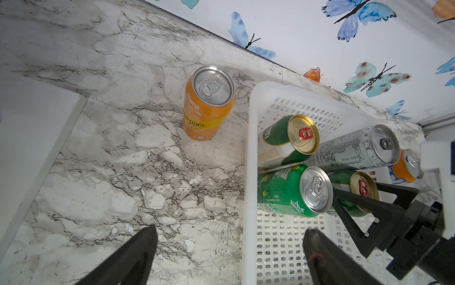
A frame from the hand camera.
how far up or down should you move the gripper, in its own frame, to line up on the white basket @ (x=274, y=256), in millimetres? down: 197
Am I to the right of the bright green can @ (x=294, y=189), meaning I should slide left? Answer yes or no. No
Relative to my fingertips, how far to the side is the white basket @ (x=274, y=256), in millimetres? right: 77
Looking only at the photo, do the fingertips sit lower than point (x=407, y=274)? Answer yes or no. No
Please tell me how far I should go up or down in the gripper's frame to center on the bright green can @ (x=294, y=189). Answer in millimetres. down: 45
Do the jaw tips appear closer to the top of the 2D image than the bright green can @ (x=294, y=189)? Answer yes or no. No
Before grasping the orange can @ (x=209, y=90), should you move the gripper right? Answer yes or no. No
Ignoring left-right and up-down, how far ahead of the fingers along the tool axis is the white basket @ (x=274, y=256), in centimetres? 10.2
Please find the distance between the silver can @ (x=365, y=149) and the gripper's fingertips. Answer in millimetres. 227
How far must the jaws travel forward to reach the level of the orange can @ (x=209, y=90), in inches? 5.5
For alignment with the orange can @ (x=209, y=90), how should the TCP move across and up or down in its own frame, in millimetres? left: 25 and up: 56
